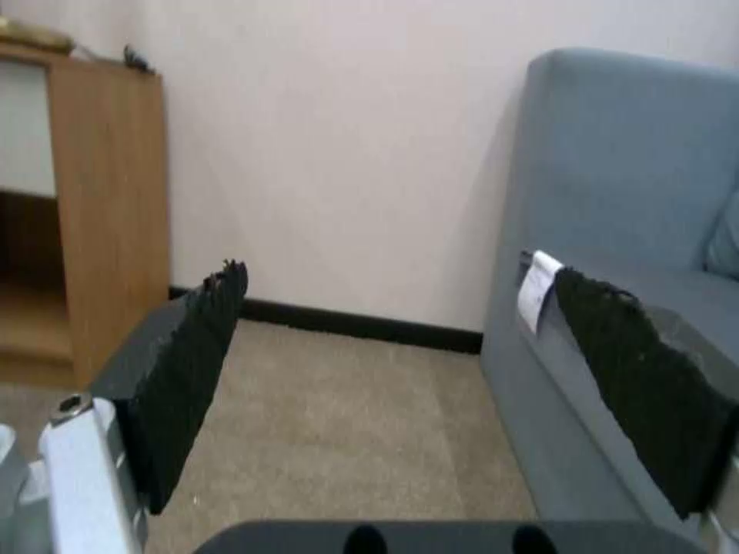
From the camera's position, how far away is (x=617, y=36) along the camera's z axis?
842mm

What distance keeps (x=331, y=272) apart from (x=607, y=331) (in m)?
0.878

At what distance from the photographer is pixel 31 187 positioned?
58.6 centimetres

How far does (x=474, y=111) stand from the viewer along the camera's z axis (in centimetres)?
87.9

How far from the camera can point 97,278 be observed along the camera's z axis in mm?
689

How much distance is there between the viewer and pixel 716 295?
547mm

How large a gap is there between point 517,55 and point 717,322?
59.5 centimetres

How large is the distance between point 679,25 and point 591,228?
17.20 inches

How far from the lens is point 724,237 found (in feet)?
2.322

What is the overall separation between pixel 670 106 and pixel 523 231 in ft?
1.058

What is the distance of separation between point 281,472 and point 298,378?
0.733 ft

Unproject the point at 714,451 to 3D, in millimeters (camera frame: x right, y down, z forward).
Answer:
(69, 26, 74)

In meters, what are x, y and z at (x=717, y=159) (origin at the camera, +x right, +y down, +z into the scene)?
(0.683, -0.176, 0.725)

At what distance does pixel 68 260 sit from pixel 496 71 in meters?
0.898

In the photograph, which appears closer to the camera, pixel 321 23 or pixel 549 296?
pixel 549 296

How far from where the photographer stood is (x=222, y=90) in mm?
873

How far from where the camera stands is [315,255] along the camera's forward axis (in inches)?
37.58

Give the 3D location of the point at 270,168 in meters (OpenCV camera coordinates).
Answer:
(-0.240, -0.203, 0.910)

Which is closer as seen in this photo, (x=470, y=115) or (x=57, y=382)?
(x=57, y=382)

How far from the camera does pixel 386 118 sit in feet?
2.903

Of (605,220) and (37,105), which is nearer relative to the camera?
(37,105)
